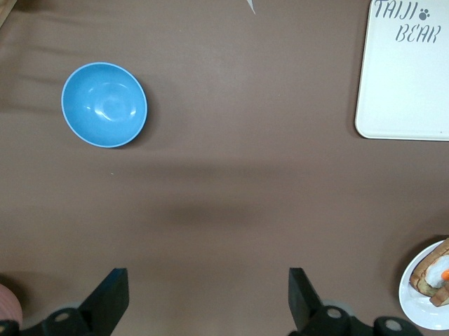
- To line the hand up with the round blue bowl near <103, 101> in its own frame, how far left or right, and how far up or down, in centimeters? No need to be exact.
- Left: 20 centimeters / up: 16 centimeters.
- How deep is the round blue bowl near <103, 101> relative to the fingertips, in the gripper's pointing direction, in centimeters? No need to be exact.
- 32 centimeters.
